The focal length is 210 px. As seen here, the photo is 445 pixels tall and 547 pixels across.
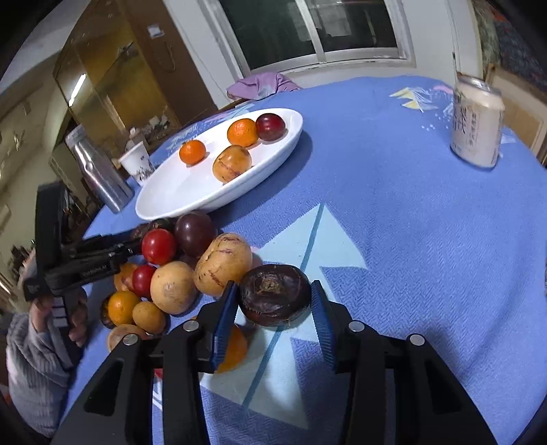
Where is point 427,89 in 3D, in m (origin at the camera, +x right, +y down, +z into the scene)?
(0.319, -0.301, 0.271)

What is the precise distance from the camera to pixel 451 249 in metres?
0.108

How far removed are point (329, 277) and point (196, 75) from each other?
5.212ft

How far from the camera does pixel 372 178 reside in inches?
6.98

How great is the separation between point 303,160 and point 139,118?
1892mm

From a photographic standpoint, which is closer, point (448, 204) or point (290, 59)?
point (448, 204)

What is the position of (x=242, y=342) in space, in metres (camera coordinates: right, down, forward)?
(-0.019, 0.062, 0.107)

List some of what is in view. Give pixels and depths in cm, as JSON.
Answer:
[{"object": "pale yellow striped fruit", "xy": [224, 264], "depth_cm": 12.6}]

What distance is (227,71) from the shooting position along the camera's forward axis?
42.97 inches

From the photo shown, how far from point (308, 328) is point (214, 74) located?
1.595 meters

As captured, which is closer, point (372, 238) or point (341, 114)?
point (372, 238)

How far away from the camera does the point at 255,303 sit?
0.105 metres

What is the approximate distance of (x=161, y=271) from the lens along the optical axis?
0.145 meters

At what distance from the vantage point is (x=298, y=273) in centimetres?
11.6

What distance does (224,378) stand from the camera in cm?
10.7

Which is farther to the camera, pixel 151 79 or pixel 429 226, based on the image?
pixel 151 79

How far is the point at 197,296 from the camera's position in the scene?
156 mm

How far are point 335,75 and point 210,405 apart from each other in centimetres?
144.3
